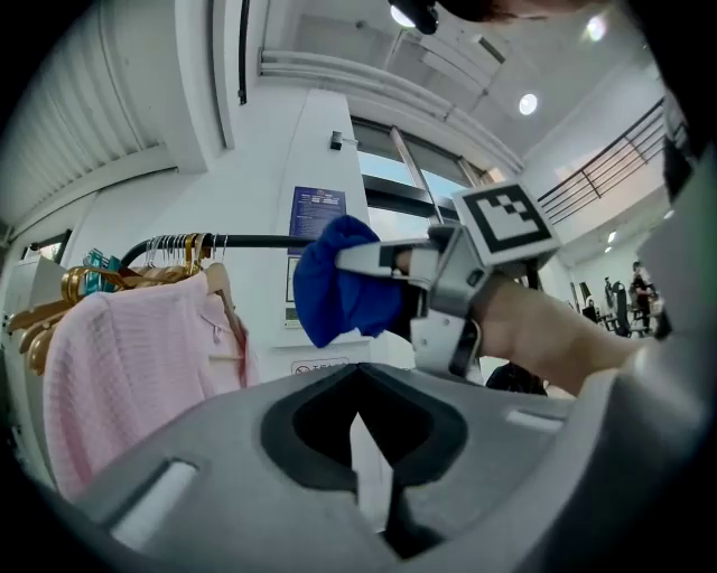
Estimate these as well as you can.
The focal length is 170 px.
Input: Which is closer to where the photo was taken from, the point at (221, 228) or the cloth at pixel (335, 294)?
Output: The cloth at pixel (335, 294).
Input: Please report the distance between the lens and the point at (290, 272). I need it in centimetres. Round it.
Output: Approx. 71 cm.
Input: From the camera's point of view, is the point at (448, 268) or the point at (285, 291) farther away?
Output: The point at (285, 291).
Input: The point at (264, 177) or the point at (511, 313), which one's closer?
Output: The point at (511, 313).
